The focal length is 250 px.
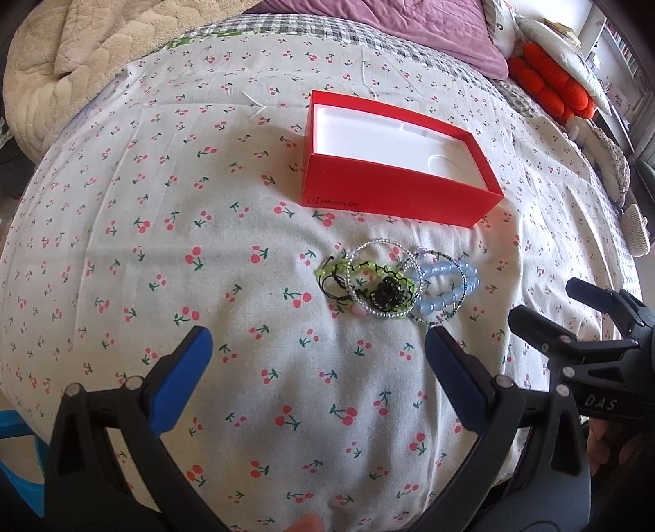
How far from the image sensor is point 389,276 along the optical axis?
0.612ft

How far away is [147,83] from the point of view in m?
0.258

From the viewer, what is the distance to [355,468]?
0.124 m

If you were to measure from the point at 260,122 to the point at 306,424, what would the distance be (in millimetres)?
265

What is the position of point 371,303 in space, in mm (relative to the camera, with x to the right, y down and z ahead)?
(40, 32, 176)

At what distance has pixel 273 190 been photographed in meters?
0.192

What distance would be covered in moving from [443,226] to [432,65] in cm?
38.4

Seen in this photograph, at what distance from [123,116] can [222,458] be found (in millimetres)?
385

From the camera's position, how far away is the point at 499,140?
12.26 inches

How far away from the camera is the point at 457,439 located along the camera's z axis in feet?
0.446

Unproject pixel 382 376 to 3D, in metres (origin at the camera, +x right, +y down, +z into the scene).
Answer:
(0.045, 0.081, 0.154)

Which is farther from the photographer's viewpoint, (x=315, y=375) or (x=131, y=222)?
(x=131, y=222)

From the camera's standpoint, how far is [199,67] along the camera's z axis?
10.57 inches

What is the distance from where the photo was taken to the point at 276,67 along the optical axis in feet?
0.938

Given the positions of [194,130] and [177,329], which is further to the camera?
[194,130]

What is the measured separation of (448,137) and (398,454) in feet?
0.963

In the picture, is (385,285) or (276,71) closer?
(385,285)
